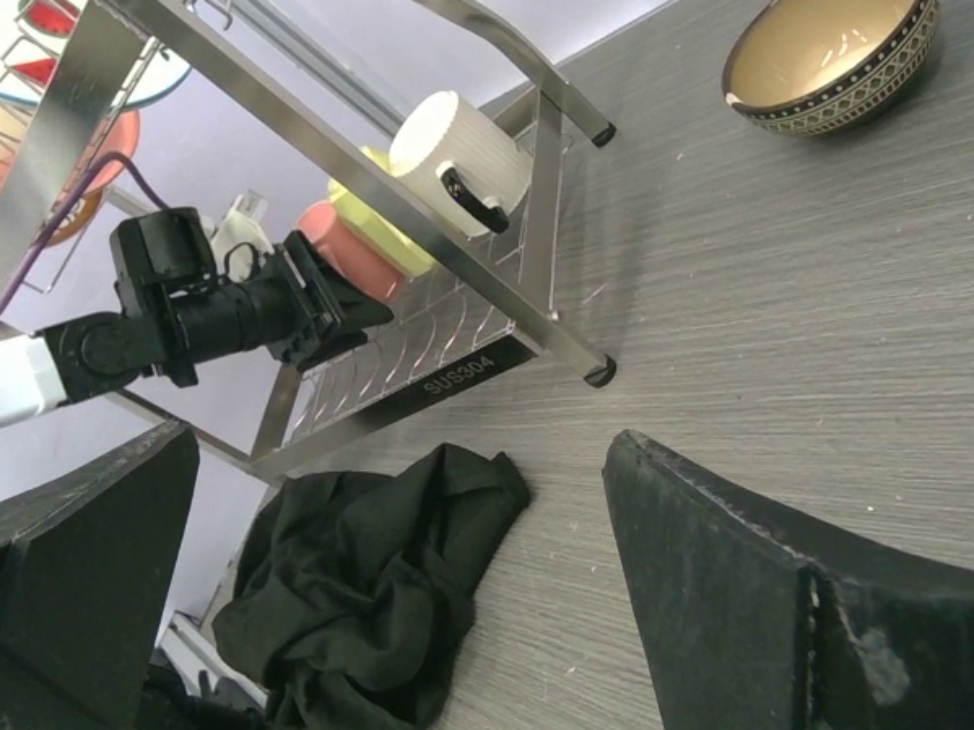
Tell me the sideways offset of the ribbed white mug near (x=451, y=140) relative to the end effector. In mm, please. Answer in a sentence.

The side-to-side move that centers the gripper on the ribbed white mug near (x=451, y=140) is 36 millimeters right.

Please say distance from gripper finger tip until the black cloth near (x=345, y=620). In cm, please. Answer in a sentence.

The gap from the gripper tips to the black cloth near (x=345, y=620) is around 32 centimeters.

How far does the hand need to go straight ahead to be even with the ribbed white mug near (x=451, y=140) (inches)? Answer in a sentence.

To be level with the ribbed white mug near (x=451, y=140), the gripper must still advance 16 inches.

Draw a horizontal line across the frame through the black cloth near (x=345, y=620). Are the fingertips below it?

No.

